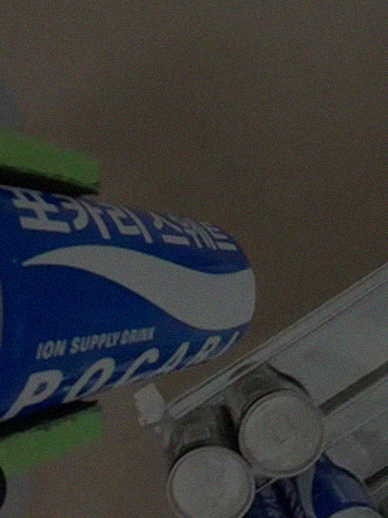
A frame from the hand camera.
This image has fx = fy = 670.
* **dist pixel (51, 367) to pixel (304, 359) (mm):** 394
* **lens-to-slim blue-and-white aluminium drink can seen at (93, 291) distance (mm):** 129
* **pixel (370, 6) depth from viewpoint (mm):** 494
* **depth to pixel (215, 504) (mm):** 374
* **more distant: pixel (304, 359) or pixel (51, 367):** pixel (304, 359)
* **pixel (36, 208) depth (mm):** 122
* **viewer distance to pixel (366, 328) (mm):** 495
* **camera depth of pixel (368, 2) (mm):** 494
